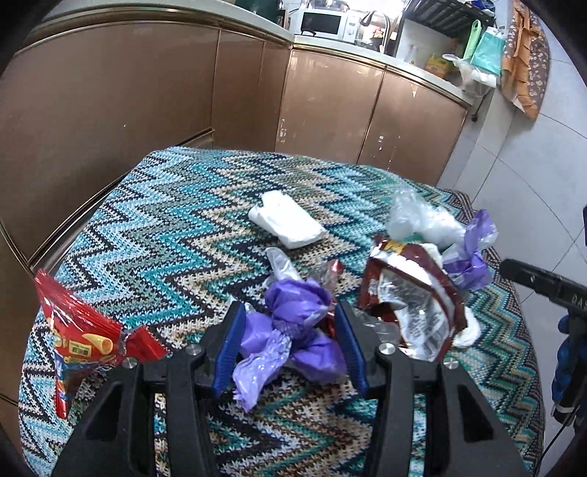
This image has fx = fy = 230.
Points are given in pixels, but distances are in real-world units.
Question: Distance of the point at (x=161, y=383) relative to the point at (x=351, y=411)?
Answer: 11.5 centimetres

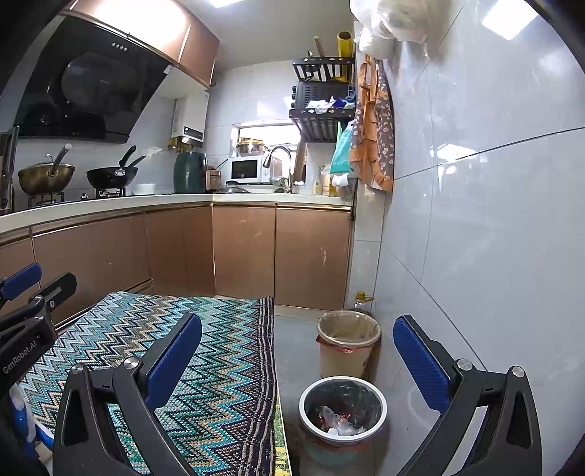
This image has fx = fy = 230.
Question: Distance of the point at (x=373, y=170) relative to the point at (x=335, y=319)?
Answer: 70.6 centimetres

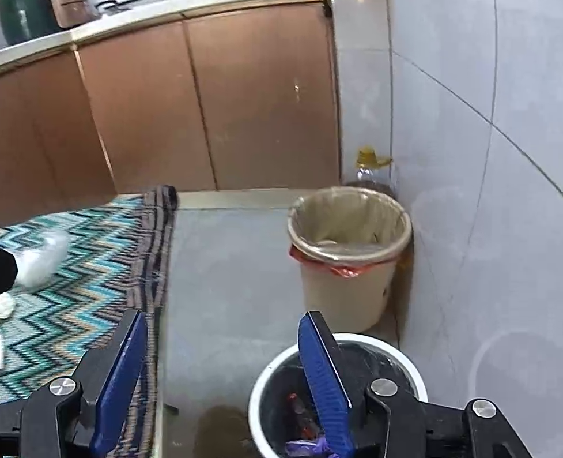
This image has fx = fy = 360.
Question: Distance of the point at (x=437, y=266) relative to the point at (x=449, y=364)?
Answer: 16.6 centimetres

